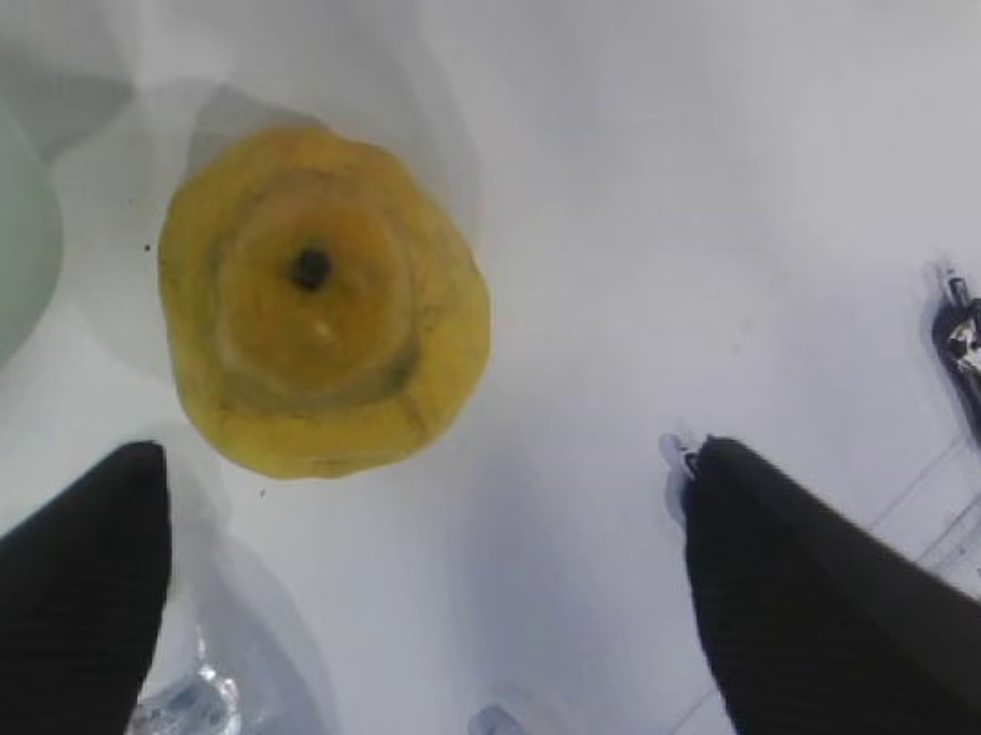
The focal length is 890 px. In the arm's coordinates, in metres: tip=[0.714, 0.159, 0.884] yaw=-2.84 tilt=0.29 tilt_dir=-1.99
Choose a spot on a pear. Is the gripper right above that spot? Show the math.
Pear: pixel (324, 303)
Going straight down, the gripper lands at: (382, 410)
Gap right in the picture ~ -0.012 m
Gap up in the picture ~ 0.024 m
Picture right, in the arm's axes = (cos(yaw), sin(yaw)) = (cos(-2.84), sin(-2.84)) = (-0.955, -0.297)
Picture up, in the arm's axes = (-sin(yaw), cos(yaw)) = (0.297, -0.955)
Move = gap right * picture right + gap up * picture up = -0.012 * (-0.955, -0.297) + 0.024 * (0.297, -0.955) = (0.019, -0.019) m
Target = tip + move = (0.714, 0.159) + (0.019, -0.019) = (0.733, 0.140) m
Distance to move = sqrt(0.019**2 + (-0.019)**2) = 0.027 m
Lined up (within 0.02 m)? 0.027 >= 0.02, so no
